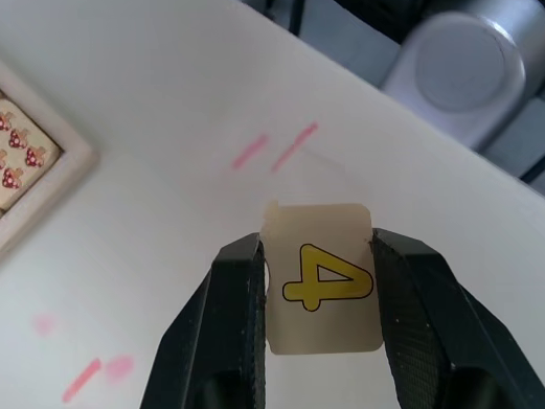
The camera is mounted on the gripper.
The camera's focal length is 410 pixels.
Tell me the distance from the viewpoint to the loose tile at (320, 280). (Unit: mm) Approximately 94 mm.
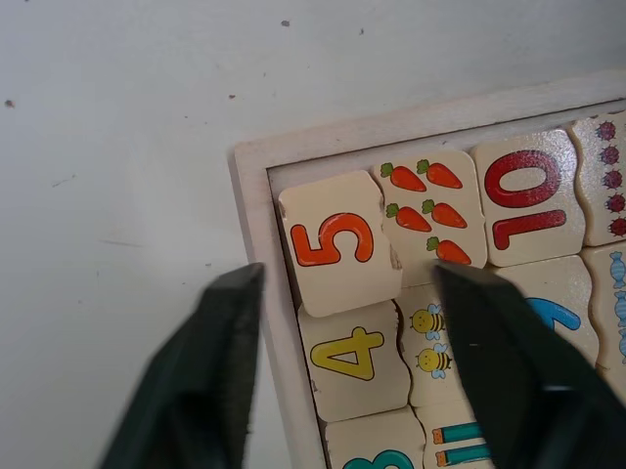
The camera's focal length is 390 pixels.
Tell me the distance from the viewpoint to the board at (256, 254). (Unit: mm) Approximately 112 mm.
